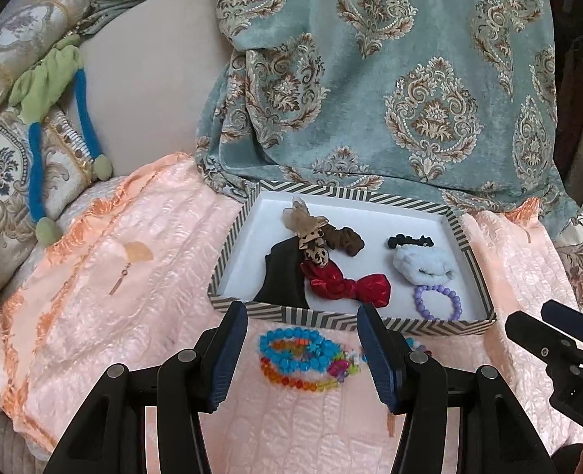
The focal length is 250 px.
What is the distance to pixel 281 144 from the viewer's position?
0.474 metres

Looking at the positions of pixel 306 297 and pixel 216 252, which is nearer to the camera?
pixel 306 297

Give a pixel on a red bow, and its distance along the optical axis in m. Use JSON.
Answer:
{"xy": [345, 286], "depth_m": 0.268}

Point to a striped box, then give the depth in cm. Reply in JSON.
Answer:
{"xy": [317, 317], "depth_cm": 23.2}

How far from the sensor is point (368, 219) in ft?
1.274

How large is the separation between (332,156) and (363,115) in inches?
4.02

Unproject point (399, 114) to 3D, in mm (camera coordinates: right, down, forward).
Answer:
(202, -236, 408)

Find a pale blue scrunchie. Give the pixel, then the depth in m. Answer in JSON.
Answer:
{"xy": [421, 263], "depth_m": 0.271}

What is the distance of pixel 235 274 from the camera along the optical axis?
0.303 m

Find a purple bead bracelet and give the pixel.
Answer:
(438, 302)

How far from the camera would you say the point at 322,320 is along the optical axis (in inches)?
9.26

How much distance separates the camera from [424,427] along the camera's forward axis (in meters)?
0.042

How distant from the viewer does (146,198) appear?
0.411 metres

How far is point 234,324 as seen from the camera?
0.096 m

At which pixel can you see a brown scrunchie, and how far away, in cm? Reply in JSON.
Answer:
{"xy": [345, 239], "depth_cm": 32.3}

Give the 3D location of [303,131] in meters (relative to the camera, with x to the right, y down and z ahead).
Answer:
(0.021, -0.203, 0.455)

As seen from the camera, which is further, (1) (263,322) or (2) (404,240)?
(2) (404,240)

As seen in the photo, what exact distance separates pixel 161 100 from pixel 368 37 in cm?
47.4

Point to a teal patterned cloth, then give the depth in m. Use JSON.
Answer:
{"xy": [386, 83], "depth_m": 0.394}

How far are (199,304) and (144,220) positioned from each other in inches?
8.38

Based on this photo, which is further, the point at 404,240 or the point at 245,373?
the point at 404,240

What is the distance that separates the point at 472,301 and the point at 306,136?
39.9 centimetres

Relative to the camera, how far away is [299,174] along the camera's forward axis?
0.466 m
